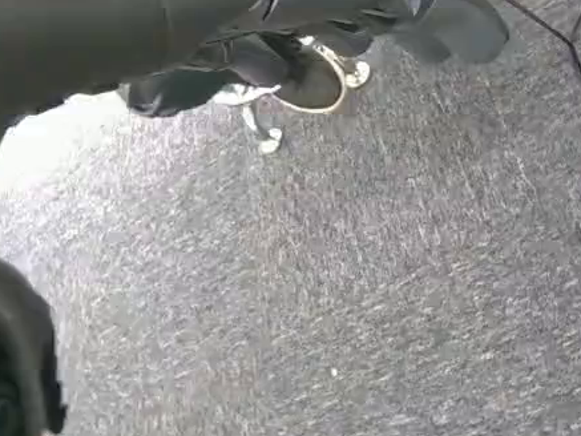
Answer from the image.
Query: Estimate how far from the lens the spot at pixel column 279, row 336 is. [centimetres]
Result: The camera is 79.2 centimetres from the spot at pixel column 279, row 336.
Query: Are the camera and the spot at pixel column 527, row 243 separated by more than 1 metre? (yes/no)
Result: no
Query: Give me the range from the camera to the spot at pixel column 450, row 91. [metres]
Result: Close to 0.760 metres.
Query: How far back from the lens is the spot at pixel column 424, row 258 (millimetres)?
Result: Maybe 685 millimetres.
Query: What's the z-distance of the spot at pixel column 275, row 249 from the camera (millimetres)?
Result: It's 860 millimetres away.
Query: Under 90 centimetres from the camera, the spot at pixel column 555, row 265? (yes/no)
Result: yes
